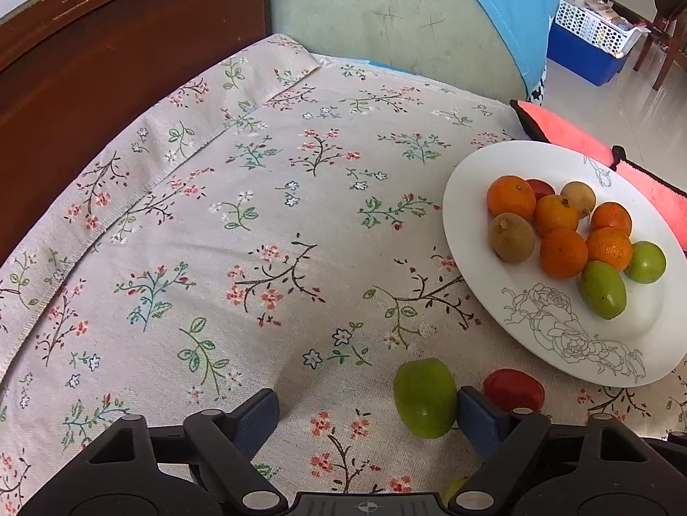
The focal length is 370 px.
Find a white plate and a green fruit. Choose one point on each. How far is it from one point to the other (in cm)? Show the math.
White plate: at (628, 351), depth: about 17.4 cm
Green fruit: at (424, 386), depth: about 14.6 cm
Difference across the image: about 12.9 cm
Depth difference = 17.4 - 14.6 = 2.8 cm
Straight-line distance = sqrt(difference across the image^2 + depth difference^2) = sqrt(12.9^2 + 2.8^2) = 13.2 cm
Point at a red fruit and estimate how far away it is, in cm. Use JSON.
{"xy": [508, 388], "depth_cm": 15.5}
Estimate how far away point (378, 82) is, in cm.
32.7
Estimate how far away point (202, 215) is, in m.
0.216
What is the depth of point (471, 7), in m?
0.259
